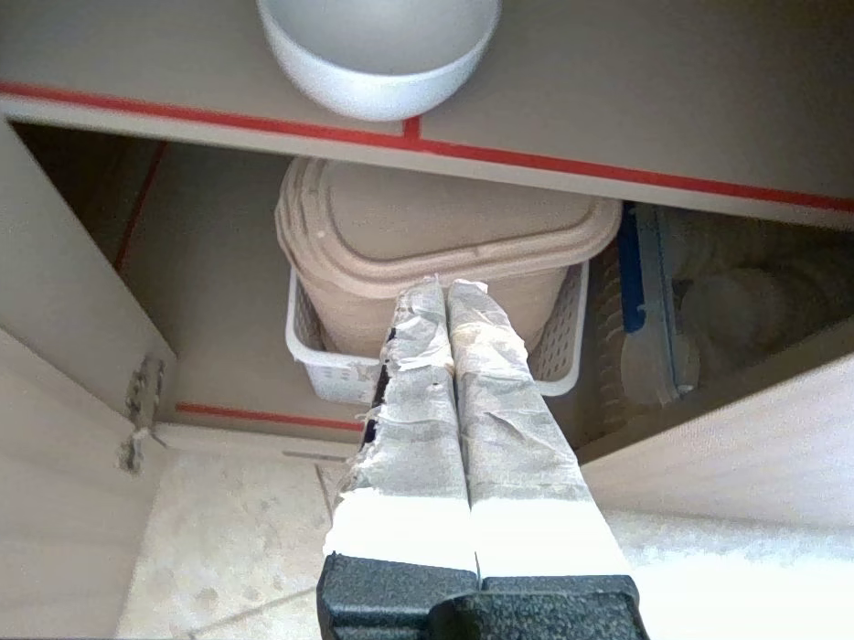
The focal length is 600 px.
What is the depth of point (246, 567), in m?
0.703
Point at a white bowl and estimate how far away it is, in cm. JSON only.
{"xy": [379, 56], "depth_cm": 32.5}
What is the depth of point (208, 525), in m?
0.715
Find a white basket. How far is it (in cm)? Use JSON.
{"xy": [339, 367], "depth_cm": 51.1}
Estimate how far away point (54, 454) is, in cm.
43.1
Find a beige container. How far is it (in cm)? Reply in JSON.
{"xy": [379, 227], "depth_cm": 41.7}
